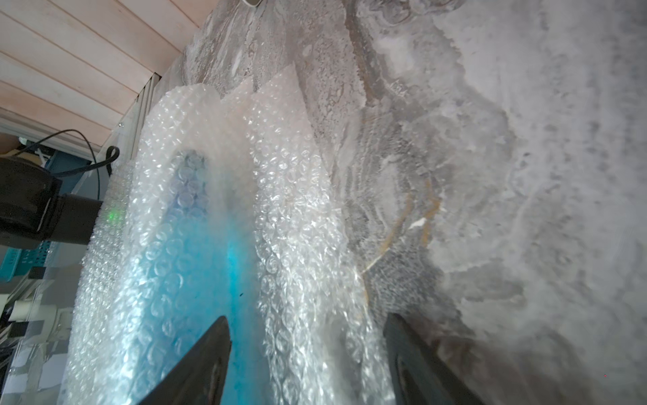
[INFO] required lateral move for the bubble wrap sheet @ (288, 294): left
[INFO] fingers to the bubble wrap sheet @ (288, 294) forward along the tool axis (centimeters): 3.4
